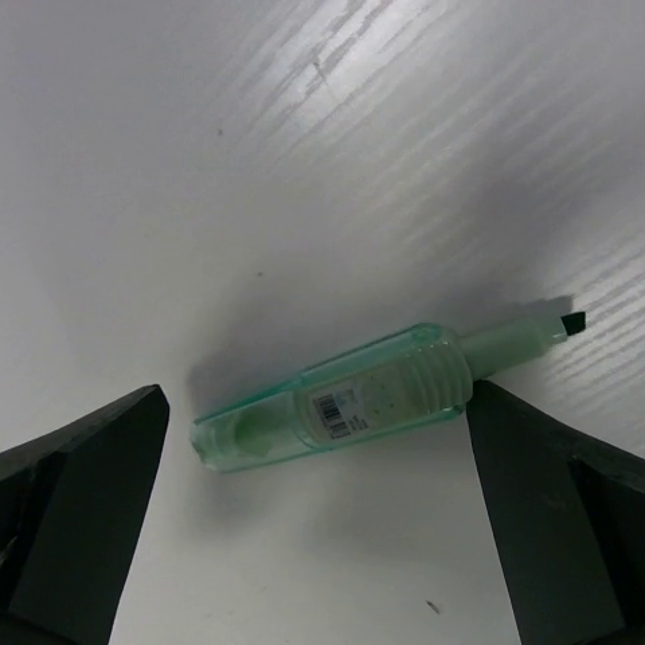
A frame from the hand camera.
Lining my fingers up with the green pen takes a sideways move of 1.0 inches to the right.
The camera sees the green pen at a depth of 5.7 inches.
